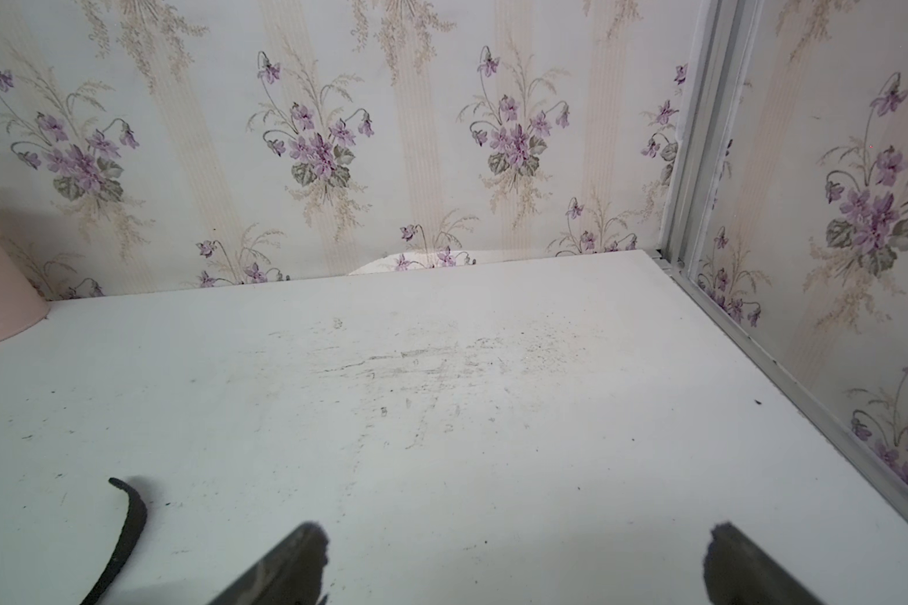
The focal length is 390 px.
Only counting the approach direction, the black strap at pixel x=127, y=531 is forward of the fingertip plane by 78 mm.
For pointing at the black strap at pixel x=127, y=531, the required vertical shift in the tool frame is down.
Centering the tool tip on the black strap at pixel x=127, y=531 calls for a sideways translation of 208 mm to the left.
